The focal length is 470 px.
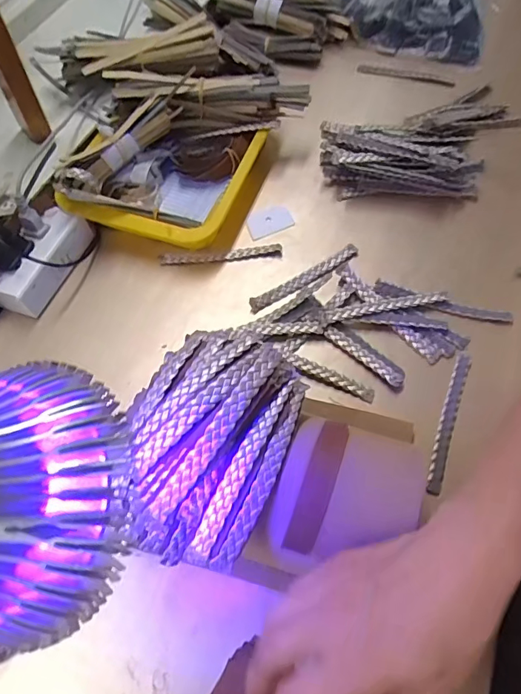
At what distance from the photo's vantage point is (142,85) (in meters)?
0.554

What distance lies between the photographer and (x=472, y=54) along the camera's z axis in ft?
2.187

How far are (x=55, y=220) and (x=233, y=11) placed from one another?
0.485 metres

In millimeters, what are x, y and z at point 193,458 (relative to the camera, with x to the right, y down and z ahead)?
(-39, 65, 274)

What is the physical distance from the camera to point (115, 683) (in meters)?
0.344

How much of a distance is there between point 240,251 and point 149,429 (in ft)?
0.921

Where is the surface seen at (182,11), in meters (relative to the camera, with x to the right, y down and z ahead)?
(-0.109, -0.471, 0.661)

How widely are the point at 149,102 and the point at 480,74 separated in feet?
1.442

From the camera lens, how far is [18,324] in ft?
1.625

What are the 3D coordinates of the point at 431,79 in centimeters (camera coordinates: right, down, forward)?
(24.5, -38.3, 67.4)

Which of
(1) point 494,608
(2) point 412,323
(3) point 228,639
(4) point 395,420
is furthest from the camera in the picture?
(2) point 412,323

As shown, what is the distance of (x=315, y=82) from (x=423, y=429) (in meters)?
0.539

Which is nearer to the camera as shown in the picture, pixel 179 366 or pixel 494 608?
pixel 494 608

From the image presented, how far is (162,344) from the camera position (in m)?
0.476

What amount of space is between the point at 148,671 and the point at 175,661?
0.020 meters

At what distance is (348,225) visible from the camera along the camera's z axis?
0.536 meters

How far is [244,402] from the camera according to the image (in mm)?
289

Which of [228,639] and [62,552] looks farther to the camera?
[228,639]

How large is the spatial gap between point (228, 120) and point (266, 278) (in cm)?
21.1

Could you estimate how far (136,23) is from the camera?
2.265 feet

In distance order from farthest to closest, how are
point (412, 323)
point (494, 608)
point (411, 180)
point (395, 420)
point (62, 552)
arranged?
1. point (411, 180)
2. point (412, 323)
3. point (395, 420)
4. point (494, 608)
5. point (62, 552)

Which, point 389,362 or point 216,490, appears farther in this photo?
point 389,362

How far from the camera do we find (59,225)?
50.3 cm
